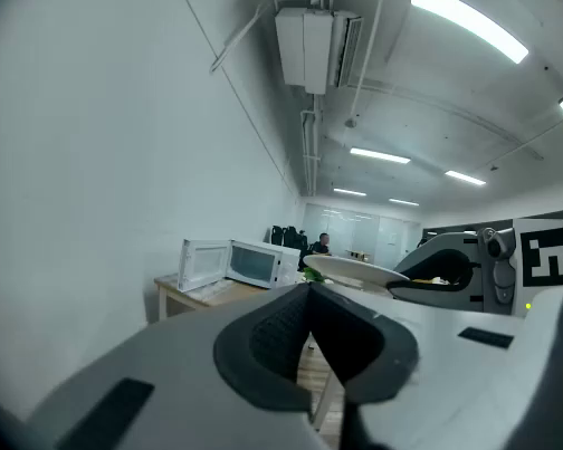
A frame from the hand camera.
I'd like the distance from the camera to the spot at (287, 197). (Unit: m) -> It's about 3.99 m away.
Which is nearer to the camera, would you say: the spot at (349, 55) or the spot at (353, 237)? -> Pretty sure it's the spot at (349, 55).
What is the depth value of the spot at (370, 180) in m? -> Looks like 5.28 m.
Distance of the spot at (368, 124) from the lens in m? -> That's 2.84 m.
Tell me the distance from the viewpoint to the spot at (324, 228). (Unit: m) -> About 5.49 m from the camera.
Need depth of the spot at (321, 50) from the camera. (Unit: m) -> The camera is 1.08 m from the spot at (321, 50).
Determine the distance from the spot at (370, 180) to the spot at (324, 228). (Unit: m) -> 2.39 m
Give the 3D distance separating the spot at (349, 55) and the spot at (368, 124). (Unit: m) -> 2.15 m
